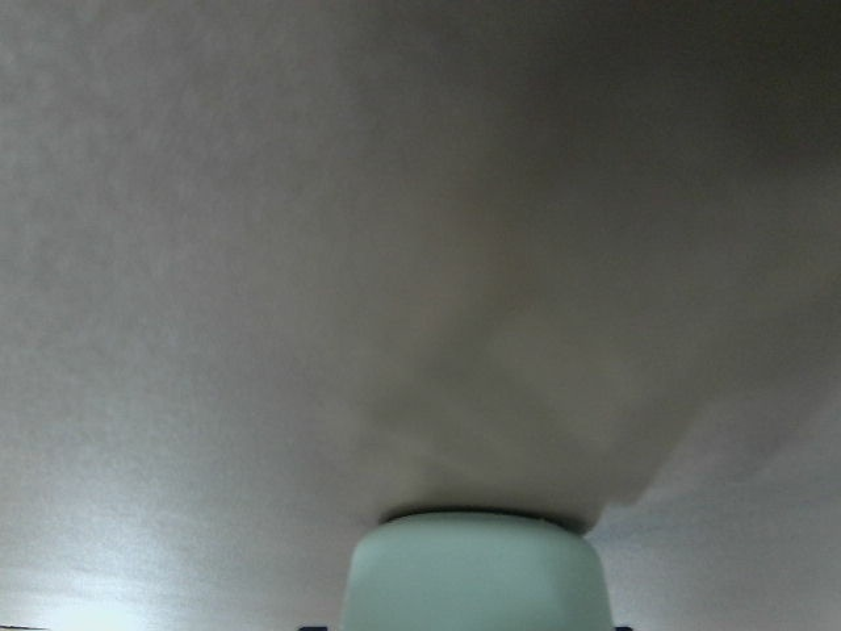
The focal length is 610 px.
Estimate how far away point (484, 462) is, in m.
0.11
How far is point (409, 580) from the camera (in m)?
0.13
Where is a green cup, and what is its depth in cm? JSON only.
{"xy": [475, 575], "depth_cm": 12.5}
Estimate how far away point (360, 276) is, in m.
0.06
